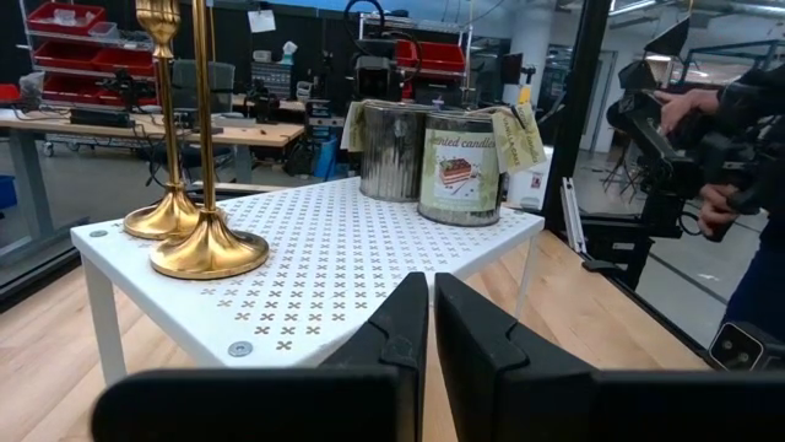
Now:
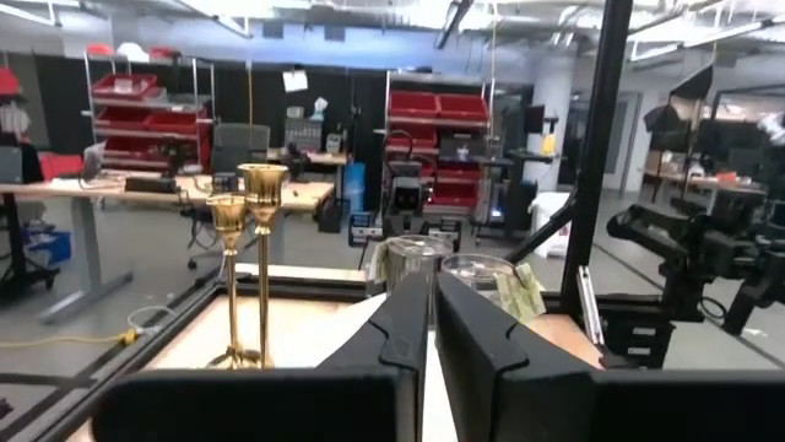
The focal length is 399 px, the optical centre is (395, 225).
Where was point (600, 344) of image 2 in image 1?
[582, 253]
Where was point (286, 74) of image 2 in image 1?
[251, 13]
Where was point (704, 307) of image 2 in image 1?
[682, 224]
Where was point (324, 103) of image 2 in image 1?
[293, 47]
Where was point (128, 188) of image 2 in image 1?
[74, 120]
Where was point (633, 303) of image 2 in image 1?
[614, 220]
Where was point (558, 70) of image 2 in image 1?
[536, 23]
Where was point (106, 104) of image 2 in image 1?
[45, 38]
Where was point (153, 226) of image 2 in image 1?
[109, 174]
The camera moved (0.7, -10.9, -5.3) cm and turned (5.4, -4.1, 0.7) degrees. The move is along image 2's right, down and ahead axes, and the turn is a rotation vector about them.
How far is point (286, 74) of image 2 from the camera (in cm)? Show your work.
Same point in image 1: (251, 13)
Lens distortion: small
Corrected for the turn = (251, 13) rotated by (-5.4, 4.1, -0.7) degrees = (286, 65)
Parallax in y = 65 − 74 = -9 px, too small to triangulate
Depth ≈ 486.3 cm
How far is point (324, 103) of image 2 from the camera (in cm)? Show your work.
Same point in image 1: (293, 47)
Lens distortion: small
Corrected for the turn = (293, 47) rotated by (-5.4, 4.1, -0.7) degrees = (324, 94)
Parallax in y = 94 − 103 = -9 px, too small to triangulate
Depth ≈ 491.5 cm
